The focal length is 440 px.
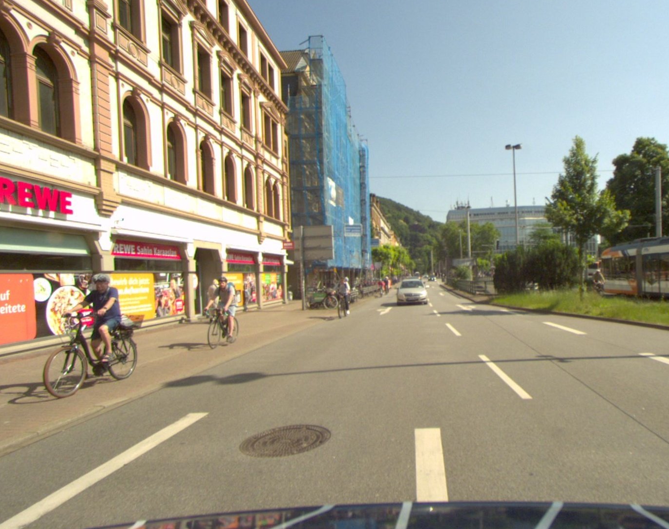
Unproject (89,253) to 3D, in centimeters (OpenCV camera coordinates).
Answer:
(-640, -25, 1335)

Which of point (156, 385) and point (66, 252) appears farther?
point (66, 252)

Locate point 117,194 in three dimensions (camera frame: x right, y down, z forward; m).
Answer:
(-6.08, -2.01, 14.33)

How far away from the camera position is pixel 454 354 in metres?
8.92

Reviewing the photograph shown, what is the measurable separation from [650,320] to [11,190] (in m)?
16.4

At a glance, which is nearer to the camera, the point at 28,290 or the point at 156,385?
the point at 156,385

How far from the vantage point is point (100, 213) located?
13366mm

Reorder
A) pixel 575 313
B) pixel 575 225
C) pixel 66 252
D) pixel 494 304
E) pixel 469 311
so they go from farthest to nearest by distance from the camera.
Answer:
pixel 494 304 > pixel 469 311 > pixel 575 225 > pixel 575 313 > pixel 66 252

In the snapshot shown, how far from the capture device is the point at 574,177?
1757 centimetres

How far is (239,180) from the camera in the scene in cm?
2312

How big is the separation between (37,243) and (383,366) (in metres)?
8.90

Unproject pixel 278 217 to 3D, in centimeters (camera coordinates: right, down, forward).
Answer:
(-318, -291, 2911)

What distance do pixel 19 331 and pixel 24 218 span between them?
2.50 meters

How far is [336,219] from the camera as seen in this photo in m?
37.7

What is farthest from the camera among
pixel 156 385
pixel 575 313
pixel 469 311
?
pixel 469 311

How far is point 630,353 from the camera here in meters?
8.00

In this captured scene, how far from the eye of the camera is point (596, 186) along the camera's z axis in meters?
16.7

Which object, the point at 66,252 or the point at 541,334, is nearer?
the point at 541,334

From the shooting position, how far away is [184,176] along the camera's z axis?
709 inches

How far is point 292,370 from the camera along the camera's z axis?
8.51m

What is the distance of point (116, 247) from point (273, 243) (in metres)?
13.4

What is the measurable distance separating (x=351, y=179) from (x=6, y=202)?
37.0m

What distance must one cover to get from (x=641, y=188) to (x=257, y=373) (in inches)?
1876
